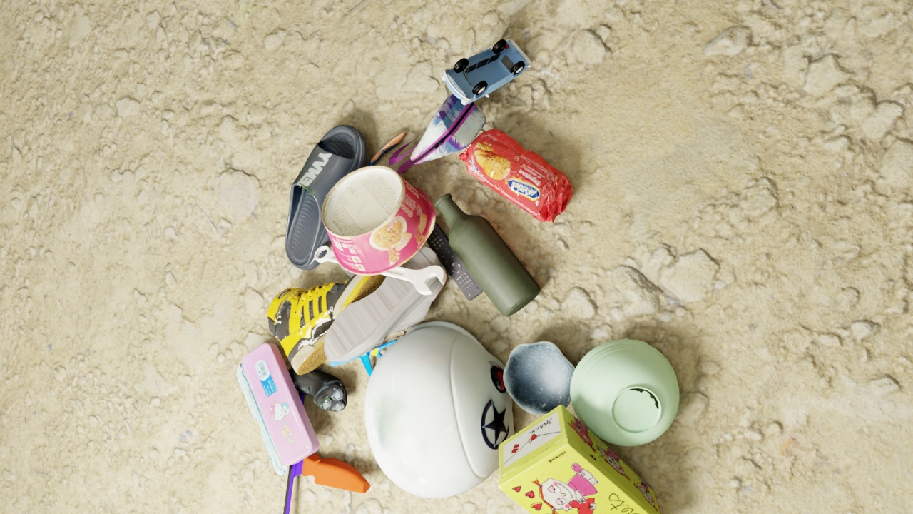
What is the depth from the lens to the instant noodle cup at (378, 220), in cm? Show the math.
Opposite edges: (321, 216), (435, 216)
True span across the view ≈ 17.8 cm
Apparent span = 435 - 321 = 114 px
Focal length ≈ 650 px
Depth = focal length · true span / apparent span = 650 · 17.8 / 114 = 101.5 cm
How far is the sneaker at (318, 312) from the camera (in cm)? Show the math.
Opposite edges: (370, 275), (298, 374)
True span across the view ≈ 20.7 cm
Apparent span = √((370 - 298)² + (374 - 275)²) = 122 px
Depth = focal length · true span / apparent span = 650 · 20.7 / 122 = 110.3 cm
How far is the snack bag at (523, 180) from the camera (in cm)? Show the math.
Opposite edges: (469, 145), (566, 208)
True span across the view ≈ 17.0 cm
Apparent span = √((566 - 469)² + (208 - 145)²) = 116 px
Depth = focal length · true span / apparent span = 650 · 17.0 / 116 = 95.3 cm
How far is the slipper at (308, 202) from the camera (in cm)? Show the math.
Opposite edges: (354, 127), (290, 261)
True span across the view ≈ 25.0 cm
Apparent span = √((354 - 290)² + (261 - 127)²) = 148 px
Depth = focal length · true span / apparent span = 650 · 25.0 / 148 = 109.8 cm
